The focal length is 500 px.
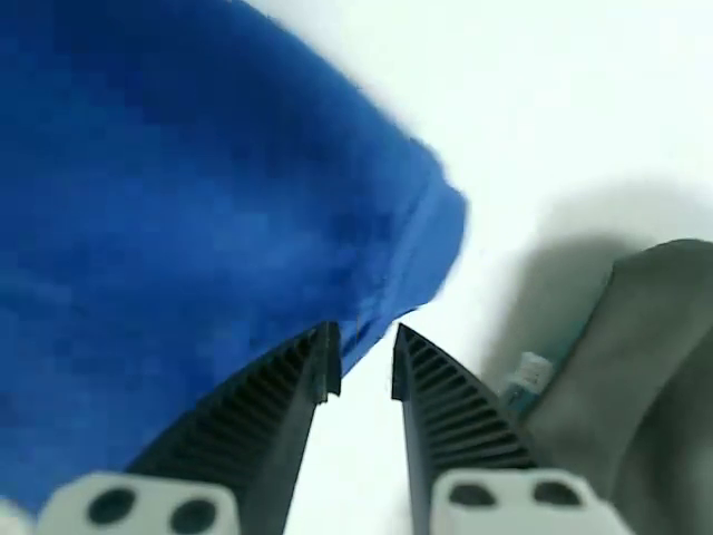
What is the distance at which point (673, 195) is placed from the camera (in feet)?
0.644

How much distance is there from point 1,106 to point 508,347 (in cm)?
19.6

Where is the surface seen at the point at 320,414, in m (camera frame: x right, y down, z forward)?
(-0.018, 0.057, 0.196)

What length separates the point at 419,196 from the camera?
0.577 ft

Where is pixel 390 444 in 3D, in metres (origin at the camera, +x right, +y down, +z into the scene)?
(0.009, 0.071, 0.203)

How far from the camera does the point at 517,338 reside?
201mm

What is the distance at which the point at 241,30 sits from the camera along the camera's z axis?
16.0 cm

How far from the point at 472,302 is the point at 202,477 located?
0.442 ft

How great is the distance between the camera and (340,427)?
7.81 inches

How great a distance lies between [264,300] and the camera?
186 mm

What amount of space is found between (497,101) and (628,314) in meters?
0.085

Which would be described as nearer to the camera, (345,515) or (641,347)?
(641,347)

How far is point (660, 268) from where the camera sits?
16.6 cm

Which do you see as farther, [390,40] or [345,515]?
[345,515]

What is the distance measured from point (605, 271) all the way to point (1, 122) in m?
0.221

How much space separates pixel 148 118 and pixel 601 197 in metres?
0.165

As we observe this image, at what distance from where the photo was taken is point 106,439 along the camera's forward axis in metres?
0.186

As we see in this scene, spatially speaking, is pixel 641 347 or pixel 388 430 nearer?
pixel 641 347

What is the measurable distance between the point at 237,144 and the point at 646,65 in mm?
149

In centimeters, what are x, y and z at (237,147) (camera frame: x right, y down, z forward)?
(-4.4, -4.1, 17.3)

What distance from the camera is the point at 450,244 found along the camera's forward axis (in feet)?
0.614
